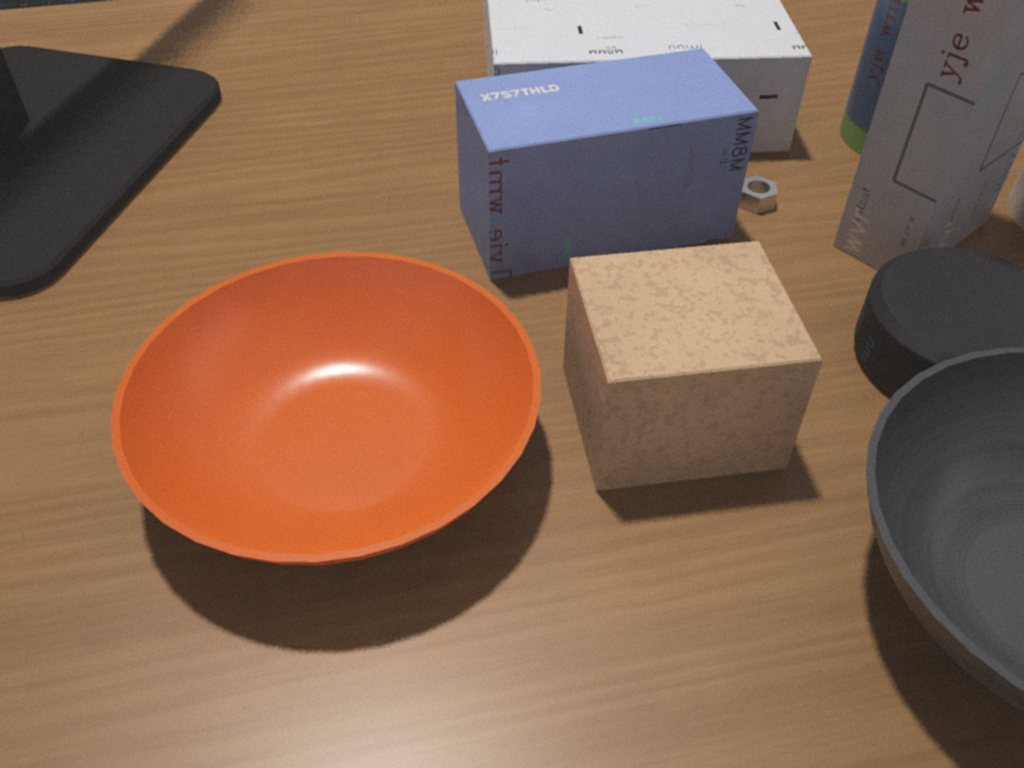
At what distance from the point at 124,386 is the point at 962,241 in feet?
1.37

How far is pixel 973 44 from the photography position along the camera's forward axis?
0.39 metres

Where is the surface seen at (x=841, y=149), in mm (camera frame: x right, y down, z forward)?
(195, -139, 563)

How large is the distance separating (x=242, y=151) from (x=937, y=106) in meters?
0.37

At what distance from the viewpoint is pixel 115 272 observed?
48.0 centimetres

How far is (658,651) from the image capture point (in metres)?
0.34

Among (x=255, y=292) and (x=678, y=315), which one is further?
(x=255, y=292)

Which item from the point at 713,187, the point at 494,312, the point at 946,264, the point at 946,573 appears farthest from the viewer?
the point at 713,187

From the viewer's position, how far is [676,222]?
48.4 centimetres

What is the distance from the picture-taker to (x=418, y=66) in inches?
24.80

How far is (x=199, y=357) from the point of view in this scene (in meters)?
0.40

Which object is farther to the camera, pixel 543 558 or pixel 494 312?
pixel 494 312

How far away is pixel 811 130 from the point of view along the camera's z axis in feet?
1.90

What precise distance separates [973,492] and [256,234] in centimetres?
36.3

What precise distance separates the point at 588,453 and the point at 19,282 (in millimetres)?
290

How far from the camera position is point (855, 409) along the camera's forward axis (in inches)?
16.47

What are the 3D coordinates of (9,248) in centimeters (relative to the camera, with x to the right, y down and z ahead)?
(-25.2, -6.8, 47.7)
